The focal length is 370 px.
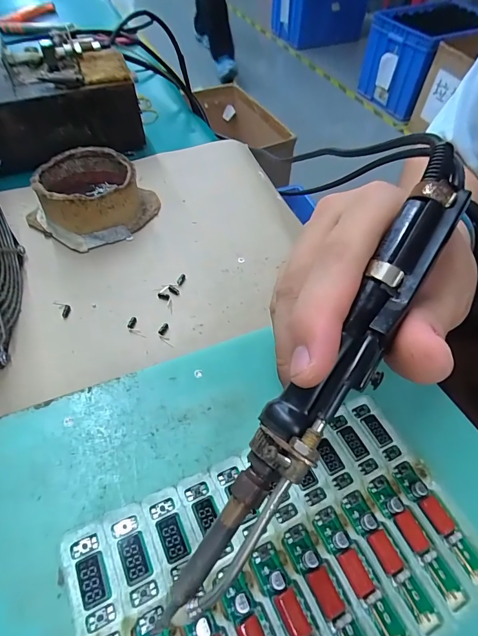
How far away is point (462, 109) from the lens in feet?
1.001

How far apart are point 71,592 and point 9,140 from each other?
1.257 feet

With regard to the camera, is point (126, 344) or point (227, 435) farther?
point (126, 344)

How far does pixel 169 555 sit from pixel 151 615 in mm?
20

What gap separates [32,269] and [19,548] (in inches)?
8.75

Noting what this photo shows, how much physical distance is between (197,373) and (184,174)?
25.3cm

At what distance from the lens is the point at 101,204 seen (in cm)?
30.1

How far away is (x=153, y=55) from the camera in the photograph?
431 mm

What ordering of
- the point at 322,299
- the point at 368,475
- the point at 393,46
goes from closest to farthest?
the point at 322,299 < the point at 368,475 < the point at 393,46

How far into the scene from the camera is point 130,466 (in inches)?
6.79

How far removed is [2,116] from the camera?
340 millimetres

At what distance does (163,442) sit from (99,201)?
0.682 ft

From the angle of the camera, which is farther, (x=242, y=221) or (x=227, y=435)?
(x=242, y=221)

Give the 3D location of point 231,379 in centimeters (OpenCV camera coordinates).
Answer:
(-0.4, 3.5, 20.9)

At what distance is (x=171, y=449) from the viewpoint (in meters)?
0.181

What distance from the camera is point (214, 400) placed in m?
0.200

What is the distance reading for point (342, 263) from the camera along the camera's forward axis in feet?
0.448

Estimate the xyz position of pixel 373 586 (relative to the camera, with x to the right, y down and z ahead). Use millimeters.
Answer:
(57, 114, 158)

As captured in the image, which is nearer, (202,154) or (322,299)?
(322,299)

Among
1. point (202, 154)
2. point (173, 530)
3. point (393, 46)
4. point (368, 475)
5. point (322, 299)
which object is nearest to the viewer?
point (322, 299)

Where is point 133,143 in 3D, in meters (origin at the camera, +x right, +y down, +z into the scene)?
(-0.113, -0.189, 0.399)

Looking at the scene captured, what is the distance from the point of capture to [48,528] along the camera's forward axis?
15.3 centimetres
